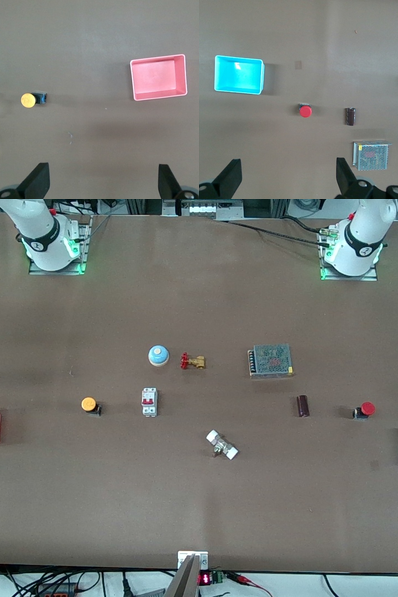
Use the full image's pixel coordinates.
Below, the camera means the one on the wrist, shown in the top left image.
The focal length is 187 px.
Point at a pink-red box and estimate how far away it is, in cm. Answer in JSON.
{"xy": [160, 95], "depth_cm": 52.2}
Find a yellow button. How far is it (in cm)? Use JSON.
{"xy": [28, 99], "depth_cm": 49.5}
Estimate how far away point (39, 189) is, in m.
0.130
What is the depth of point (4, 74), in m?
0.560
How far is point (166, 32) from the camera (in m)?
0.539
